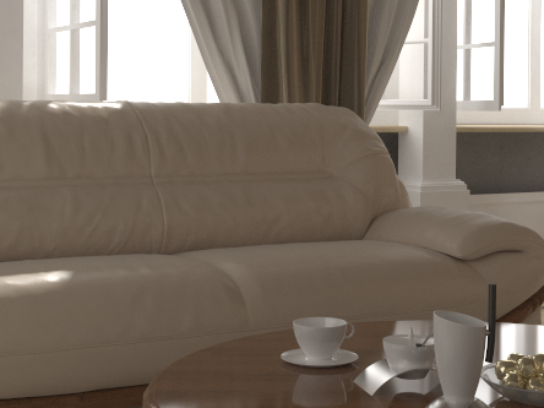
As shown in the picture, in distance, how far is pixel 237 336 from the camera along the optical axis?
2.73 metres

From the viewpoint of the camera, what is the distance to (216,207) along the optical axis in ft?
10.8

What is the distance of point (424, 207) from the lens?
11.5 feet

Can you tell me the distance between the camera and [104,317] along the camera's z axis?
2.57 metres

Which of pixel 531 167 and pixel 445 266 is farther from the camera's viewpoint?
pixel 531 167

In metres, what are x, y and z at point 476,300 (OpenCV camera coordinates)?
(0.58, 0.27, 3.10)

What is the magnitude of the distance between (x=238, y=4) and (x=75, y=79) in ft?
2.43

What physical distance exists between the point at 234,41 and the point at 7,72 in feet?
2.86

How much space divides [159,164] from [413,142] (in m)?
2.19

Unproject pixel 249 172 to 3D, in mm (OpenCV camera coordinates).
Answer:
(-70, -101, 3420)

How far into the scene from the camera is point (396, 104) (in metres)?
5.08

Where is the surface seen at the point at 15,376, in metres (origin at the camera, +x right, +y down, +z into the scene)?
(-0.57, 0.38, 2.47)

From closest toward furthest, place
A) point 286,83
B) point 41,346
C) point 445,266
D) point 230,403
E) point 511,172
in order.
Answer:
1. point 230,403
2. point 41,346
3. point 445,266
4. point 286,83
5. point 511,172

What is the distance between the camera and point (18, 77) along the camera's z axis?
4186mm

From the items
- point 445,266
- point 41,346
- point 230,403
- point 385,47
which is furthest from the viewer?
point 385,47

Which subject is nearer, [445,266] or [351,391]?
[351,391]

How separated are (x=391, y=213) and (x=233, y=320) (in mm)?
992

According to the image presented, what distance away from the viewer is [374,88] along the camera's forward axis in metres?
4.56

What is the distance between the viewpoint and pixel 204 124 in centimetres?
341

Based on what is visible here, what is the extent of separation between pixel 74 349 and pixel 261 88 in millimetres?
1905

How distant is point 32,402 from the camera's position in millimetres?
2530

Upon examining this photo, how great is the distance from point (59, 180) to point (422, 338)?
1.51m

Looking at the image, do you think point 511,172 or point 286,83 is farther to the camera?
point 511,172
